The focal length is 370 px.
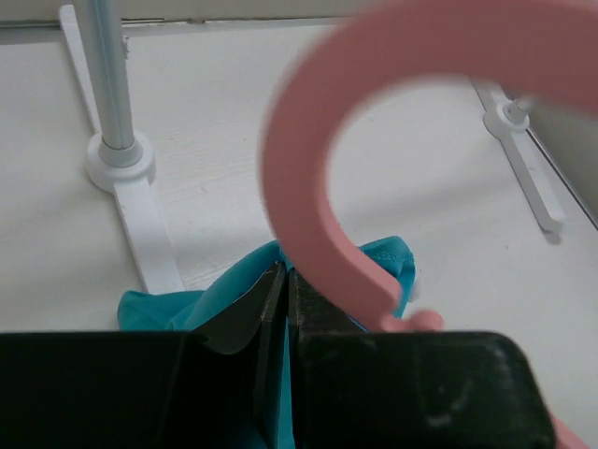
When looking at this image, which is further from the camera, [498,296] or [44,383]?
[498,296]

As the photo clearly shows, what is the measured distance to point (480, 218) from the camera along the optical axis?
45.8cm

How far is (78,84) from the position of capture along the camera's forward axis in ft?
1.199

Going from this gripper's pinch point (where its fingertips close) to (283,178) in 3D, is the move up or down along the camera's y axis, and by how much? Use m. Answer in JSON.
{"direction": "up", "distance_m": 0.028}

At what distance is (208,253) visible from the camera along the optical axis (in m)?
0.337

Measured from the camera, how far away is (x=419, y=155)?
0.471 m

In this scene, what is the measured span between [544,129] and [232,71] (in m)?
0.507

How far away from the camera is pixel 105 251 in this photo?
310mm

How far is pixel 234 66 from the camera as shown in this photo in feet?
1.438

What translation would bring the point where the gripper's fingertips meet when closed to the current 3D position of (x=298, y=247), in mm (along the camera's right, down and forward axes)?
(5, -12, -55)

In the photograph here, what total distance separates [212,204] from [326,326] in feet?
0.967

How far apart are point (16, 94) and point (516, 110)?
59.6 cm

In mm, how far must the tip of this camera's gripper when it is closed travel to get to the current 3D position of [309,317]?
62

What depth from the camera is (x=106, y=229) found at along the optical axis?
1.042 feet

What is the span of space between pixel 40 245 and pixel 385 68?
0.326 meters

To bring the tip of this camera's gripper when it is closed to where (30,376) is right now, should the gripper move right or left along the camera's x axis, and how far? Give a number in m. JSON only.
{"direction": "left", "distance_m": 0.018}

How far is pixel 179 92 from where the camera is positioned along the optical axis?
40.0 centimetres

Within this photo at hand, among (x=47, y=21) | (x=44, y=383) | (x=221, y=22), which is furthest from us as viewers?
(x=221, y=22)

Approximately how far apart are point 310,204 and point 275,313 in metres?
0.030

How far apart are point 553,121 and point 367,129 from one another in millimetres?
343

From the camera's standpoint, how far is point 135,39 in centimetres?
41.2

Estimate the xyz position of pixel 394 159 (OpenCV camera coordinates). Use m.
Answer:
(0.116, -0.087, 0.454)

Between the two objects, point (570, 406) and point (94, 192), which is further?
point (570, 406)

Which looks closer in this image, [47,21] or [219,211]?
[219,211]

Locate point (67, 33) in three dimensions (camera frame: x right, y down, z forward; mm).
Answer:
(-233, -196, 360)

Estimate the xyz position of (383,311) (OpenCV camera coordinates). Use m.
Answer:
(0.022, 0.021, 0.096)

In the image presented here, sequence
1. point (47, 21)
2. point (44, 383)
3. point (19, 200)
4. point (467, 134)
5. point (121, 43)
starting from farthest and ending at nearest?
point (467, 134) > point (47, 21) > point (19, 200) > point (121, 43) > point (44, 383)
